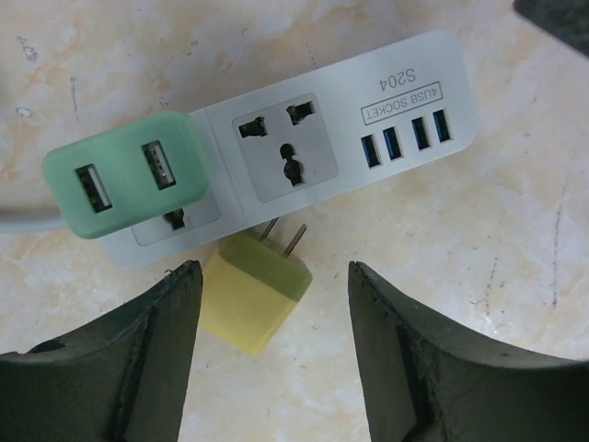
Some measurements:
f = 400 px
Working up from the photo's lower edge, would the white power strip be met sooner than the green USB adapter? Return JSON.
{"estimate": "no"}
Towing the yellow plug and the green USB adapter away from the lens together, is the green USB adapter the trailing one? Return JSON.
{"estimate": "yes"}
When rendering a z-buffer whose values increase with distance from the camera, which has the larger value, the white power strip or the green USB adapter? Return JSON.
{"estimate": "the white power strip"}
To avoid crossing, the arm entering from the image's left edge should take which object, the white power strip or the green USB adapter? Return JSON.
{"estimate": "the green USB adapter"}
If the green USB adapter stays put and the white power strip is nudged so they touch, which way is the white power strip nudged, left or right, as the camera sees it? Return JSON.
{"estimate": "left"}
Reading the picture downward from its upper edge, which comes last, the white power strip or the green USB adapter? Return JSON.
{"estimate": "the green USB adapter"}
